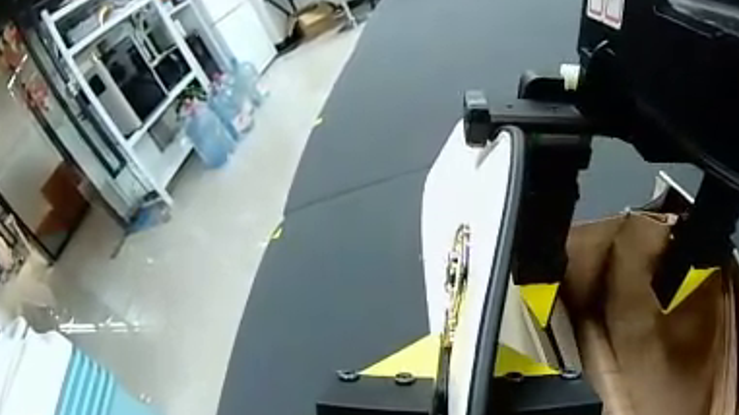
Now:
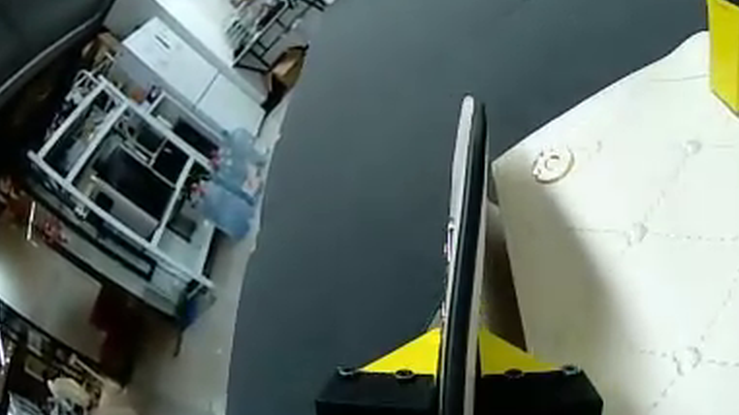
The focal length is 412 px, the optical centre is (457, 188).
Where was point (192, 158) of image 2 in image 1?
[194, 73]
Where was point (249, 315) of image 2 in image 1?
[264, 301]
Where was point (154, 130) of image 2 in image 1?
[167, 33]
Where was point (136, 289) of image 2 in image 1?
[96, 179]
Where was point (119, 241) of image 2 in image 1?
[97, 128]
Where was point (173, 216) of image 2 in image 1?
[156, 122]
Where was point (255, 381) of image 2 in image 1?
[266, 372]
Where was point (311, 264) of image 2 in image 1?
[351, 284]
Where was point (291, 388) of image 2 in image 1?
[313, 396]
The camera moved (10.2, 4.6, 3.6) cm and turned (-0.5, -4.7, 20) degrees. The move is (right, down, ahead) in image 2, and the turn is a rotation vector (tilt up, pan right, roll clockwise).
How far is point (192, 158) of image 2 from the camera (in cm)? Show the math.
Match in image 1: (194, 73)
Lens distortion: too large to triangulate
Estimated depth ≈ 344.7 cm
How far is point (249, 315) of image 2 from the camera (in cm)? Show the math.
Match in image 1: (264, 301)
Lens distortion: too large to triangulate
Estimated depth ≈ 39.7 cm
